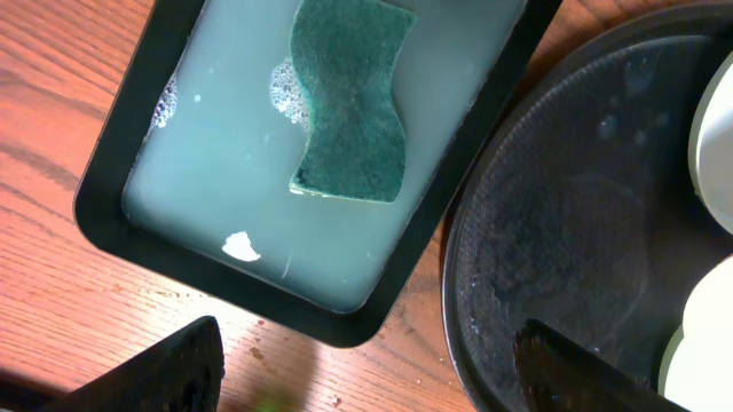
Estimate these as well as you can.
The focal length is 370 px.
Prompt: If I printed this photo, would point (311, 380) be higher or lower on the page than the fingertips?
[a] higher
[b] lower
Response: [b] lower

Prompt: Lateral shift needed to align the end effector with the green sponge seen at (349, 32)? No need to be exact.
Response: 1 centimetre to the left

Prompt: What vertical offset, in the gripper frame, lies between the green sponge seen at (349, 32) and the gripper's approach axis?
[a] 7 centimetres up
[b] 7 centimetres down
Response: [a] 7 centimetres up

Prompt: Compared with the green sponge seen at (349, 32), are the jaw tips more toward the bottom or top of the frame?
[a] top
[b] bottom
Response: [b] bottom

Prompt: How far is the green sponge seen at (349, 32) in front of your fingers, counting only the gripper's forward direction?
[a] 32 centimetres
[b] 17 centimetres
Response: [b] 17 centimetres

